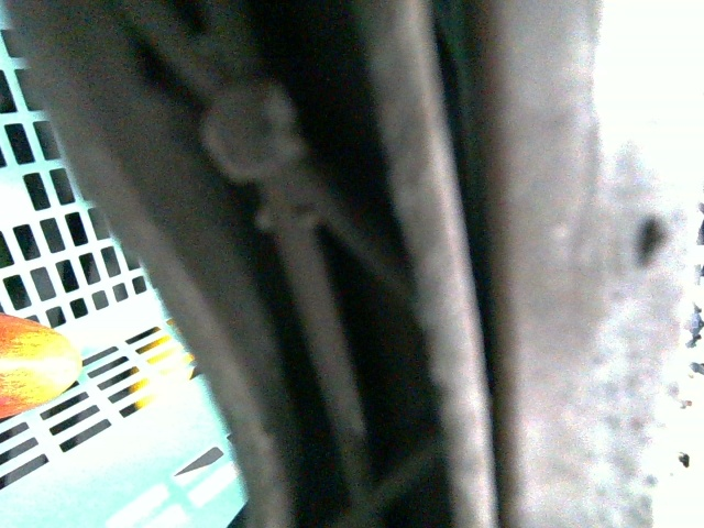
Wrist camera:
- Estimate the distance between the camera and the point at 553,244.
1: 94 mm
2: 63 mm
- 2: 63 mm
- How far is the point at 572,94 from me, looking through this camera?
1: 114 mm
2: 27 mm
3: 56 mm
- 3: 56 mm
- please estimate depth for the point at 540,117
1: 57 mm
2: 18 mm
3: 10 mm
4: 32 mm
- 1: 57 mm
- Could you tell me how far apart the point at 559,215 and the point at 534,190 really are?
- 5 mm
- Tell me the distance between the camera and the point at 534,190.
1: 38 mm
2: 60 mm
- 2: 60 mm
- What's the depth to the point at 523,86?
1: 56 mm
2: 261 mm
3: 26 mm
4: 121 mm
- 1: 56 mm
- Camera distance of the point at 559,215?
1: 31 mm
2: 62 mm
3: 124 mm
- 2: 62 mm
